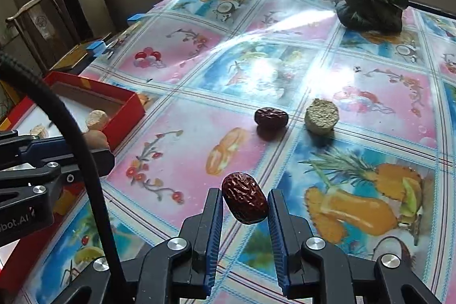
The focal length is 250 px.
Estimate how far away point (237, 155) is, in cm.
20.8
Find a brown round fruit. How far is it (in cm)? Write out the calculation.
Pixel: (270, 118)
Edges: (254, 118), (288, 118)
Apparent size = 288 - 254 = 34 px
Physical size ≈ 2.9 cm
Depth = focal length · physical size / apparent size = 250 · 2.9 / 34 = 21.3 cm
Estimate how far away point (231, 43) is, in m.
0.348
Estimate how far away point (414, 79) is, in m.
0.239
